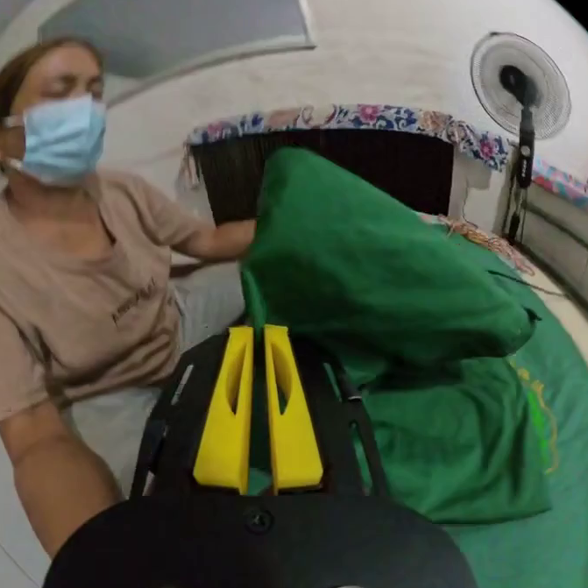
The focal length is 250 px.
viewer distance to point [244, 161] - 1.71 meters
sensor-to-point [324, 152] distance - 1.66 meters
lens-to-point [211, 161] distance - 1.71 meters
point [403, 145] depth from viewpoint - 1.59 meters
